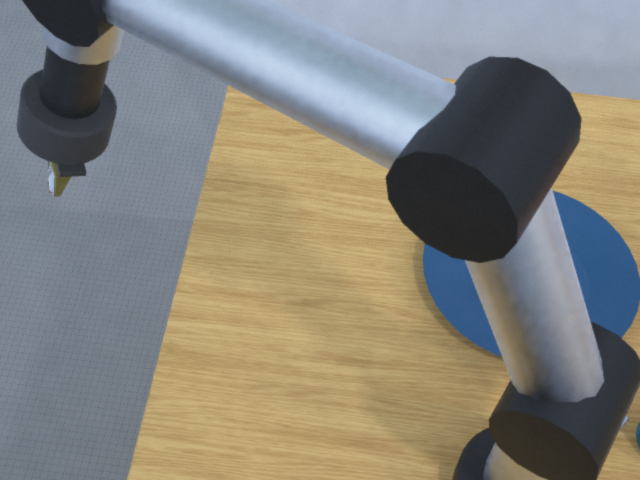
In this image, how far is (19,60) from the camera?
213.3 centimetres

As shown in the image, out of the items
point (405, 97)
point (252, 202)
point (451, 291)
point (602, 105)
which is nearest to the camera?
point (405, 97)

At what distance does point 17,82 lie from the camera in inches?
82.27

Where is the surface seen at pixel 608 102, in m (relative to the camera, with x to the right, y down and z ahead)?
(0.353, -0.168, 1.086)

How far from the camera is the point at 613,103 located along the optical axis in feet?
3.561

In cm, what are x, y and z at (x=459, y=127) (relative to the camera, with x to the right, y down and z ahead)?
(7.4, -6.0, 47.2)

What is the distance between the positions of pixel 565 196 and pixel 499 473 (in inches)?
14.47

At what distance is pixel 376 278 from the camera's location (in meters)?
0.922

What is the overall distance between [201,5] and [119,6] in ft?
0.239

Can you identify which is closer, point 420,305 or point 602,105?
point 420,305

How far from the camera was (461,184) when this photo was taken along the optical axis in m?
0.468

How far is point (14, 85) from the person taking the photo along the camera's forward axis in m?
2.084

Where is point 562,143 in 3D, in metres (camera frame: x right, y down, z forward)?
(0.135, -0.054, 0.494)

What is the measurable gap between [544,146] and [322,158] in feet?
1.803

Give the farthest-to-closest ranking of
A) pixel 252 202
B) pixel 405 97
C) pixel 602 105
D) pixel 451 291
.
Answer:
pixel 602 105 > pixel 252 202 > pixel 451 291 > pixel 405 97

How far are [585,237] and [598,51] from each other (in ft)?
1.724

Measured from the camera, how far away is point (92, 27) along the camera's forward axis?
64.0cm

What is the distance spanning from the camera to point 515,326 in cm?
55.5

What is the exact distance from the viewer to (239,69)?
56.5cm

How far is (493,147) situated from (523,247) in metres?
0.077

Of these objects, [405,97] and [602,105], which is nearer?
[405,97]

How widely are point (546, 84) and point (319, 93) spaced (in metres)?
0.132
